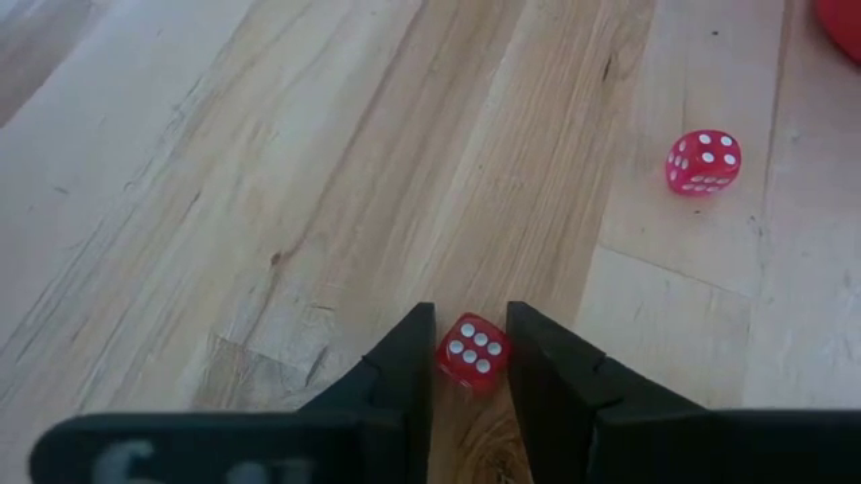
4cm of clearance, enough for the tiny red die at (474, 348)? Yes or no?
Answer:
yes
Distance of the tiny red die at (474, 348) from the lens?
Answer:
approximately 10.0cm
